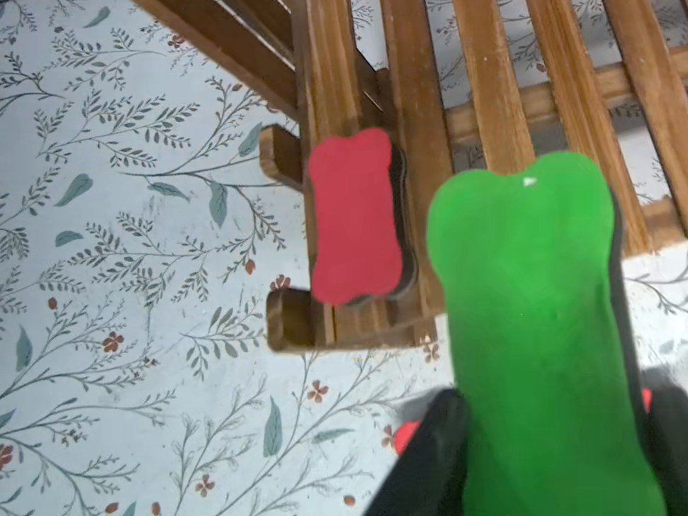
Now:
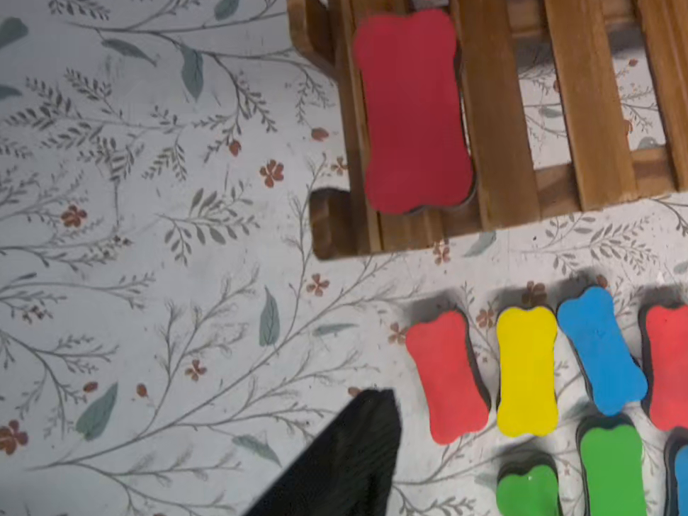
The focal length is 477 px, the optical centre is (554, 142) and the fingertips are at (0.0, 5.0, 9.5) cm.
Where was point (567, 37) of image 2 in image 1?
[495, 137]
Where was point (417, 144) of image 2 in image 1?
[357, 241]
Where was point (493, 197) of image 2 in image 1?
[430, 283]
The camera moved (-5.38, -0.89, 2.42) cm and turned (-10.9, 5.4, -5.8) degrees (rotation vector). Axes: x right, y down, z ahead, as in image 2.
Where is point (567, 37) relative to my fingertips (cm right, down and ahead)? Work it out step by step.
Same point in image 1: (495, 137)
Lens distortion: small
Corrected for the turn = (495, 137) rotated by (10.9, -5.4, 5.8) degrees = (452, 36)
Shift in x = 452 - 567 = -115 px
Pixels from centre = 452 - 554 = -102 px
Depth = (focal length · move right - pixels from centre · move ahead) / shift = (477 · (-5.38) - (-102) · 2.42) / (-115) = (-2566.26 - (-246.84)) / (-115) = -2319.42 / (-115) = 20.2 cm
Right of the camera ≈ 0.6 cm
Down from the camera ≈ -4.2 cm
Offset = (right, down, depth) - fingertips = (0.6, -4.2, 20.2) - (0.0, 5.0, 9.5) = (0.6, -9.2, 10.7) cm
Would closing now pinch that exact spot? no
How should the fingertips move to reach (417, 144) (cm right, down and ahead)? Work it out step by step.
Same point in image 1: (357, 241)
Lens distortion: small
Corrected for the turn = (357, 241) rotated by (10.9, -5.4, 5.8) degrees = (301, 128)
Shift in x = 301 - 417 = -116 px
Pixels from centre = 301 - 554 = -253 px
Depth = (focal length · move right - pixels from centre · move ahead) / shift = (477 · (-5.38) - (-253) · 2.42) / (-116) = (-2566.26 - (-612.26)) / (-116) = -1954 / (-116) = 16.8 cm
Right of the camera = (x - centre x) · depth / focal length = (417 - 554) · 16.8 / 477 = -4.8 cm
Down from the camera = (y - centre y) · depth / focal length = (144 - 142) · 16.8 / 477 = 0.1 cm
Offset = (right, down, depth) - fingertips = (-4.8, 0.1, 16.8) - (0.0, 5.0, 9.5) = (-4.8, -4.9, 7.3) cm
Would closing now pinch that exact spot? no
